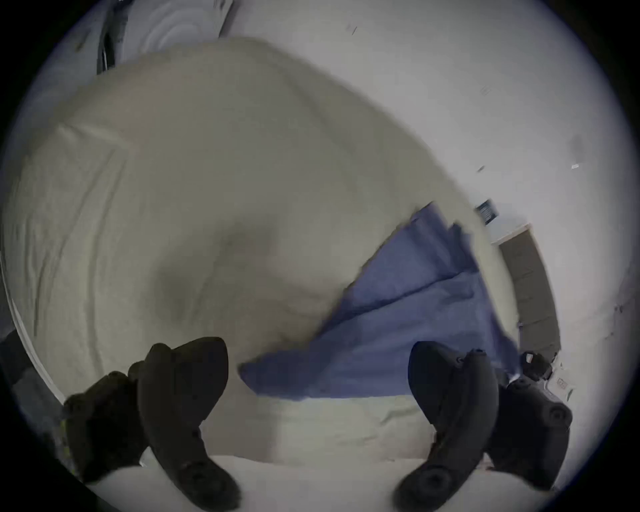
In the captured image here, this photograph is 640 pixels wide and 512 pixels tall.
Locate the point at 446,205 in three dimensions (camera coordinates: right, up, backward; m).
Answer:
(0.360, 0.145, -0.450)

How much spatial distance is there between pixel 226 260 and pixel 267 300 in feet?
0.153

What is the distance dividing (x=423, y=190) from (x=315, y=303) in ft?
1.278

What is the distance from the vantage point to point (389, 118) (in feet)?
1.959

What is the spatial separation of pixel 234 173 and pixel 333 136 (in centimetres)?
19.8

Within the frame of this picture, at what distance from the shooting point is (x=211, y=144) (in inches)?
6.67

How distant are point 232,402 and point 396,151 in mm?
553

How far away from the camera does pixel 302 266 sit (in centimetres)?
17.2

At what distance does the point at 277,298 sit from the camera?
0.152 meters

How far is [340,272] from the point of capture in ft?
0.619

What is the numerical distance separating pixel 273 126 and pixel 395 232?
0.769ft

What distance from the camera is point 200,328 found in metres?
0.116

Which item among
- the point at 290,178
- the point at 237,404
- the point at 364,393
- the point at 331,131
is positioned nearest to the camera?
the point at 237,404

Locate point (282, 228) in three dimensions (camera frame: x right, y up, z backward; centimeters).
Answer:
(-3.6, 2.6, -17.6)

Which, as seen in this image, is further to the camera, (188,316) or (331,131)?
(331,131)

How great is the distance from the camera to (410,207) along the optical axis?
31.3 centimetres

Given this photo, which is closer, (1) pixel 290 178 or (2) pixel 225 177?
(2) pixel 225 177

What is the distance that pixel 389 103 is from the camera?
666 millimetres

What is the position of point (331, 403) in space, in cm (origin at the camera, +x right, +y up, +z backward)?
(1.0, -13.6, -14.1)

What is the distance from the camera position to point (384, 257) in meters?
0.226

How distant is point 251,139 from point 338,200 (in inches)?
5.33

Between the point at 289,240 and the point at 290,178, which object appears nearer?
the point at 289,240

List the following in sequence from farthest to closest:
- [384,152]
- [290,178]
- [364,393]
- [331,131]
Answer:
[384,152], [331,131], [290,178], [364,393]
